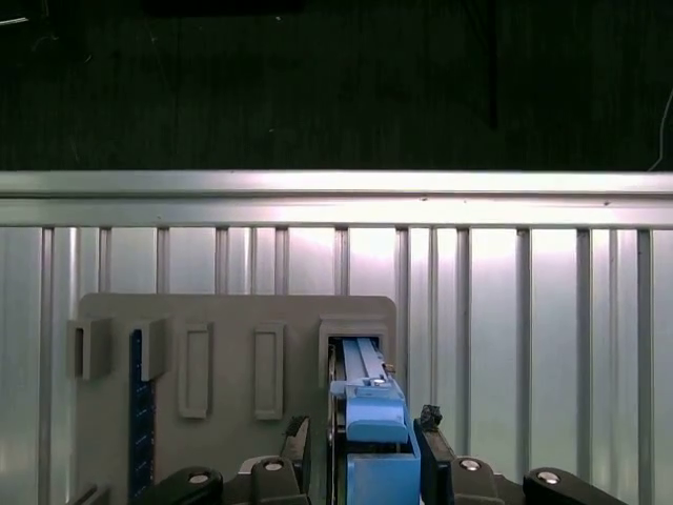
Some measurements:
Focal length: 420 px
the surface at (522,103) camera depth: 1084 mm
the surface at (73,147) z-depth: 1105 mm
3D distance between the surface at (306,66) and the surface at (256,426): 1031 mm
proximity winner the surface at (128,73) vs the surface at (362,271): The surface at (362,271)
depth order the surface at (138,60) vs the surface at (256,426) - farther: The surface at (138,60)
point-to-point distance the surface at (128,73)–the surface at (522,103): 1047 mm
the surface at (306,66) z distance from camera: 1094 mm
dist the surface at (362,271) to the surface at (138,60): 1128 mm
